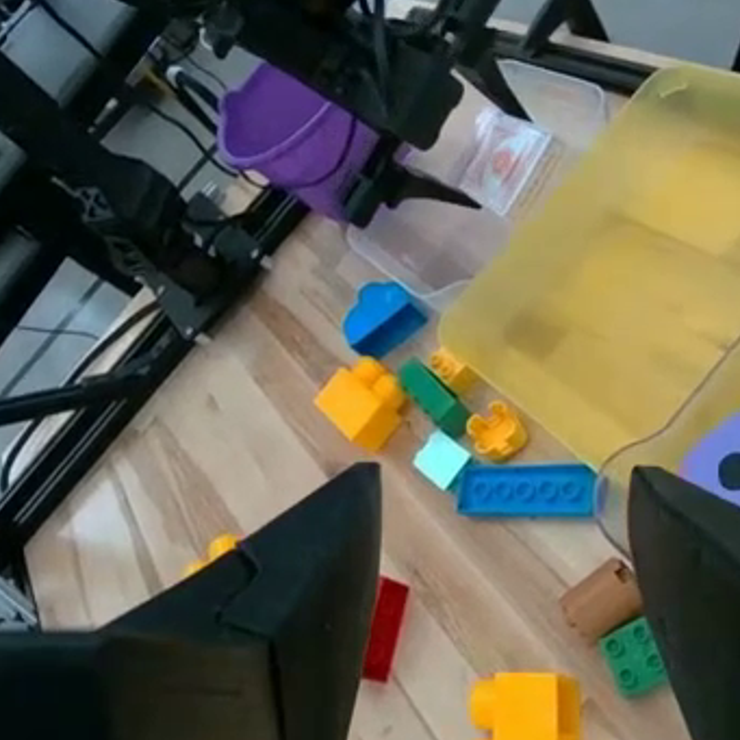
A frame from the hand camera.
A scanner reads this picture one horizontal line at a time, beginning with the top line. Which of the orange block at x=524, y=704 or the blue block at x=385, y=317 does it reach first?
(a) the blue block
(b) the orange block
a
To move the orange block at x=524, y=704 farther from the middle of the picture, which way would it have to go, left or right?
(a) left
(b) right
b
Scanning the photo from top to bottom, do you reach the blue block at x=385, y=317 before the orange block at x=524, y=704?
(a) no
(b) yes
b
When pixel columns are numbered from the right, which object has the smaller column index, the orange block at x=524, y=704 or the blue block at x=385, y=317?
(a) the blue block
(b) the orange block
b
